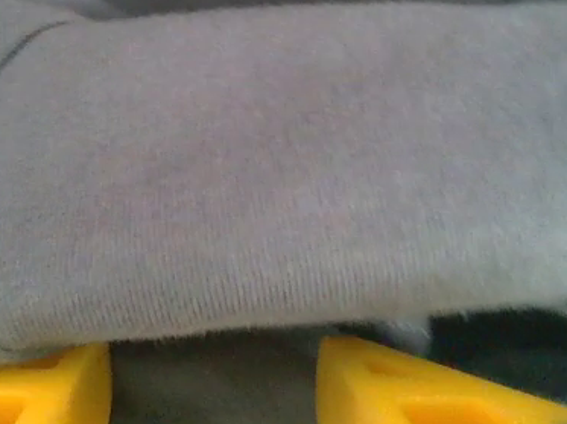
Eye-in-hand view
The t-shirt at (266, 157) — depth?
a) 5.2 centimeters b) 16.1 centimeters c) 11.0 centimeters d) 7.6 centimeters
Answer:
d
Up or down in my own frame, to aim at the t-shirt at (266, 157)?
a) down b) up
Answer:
b
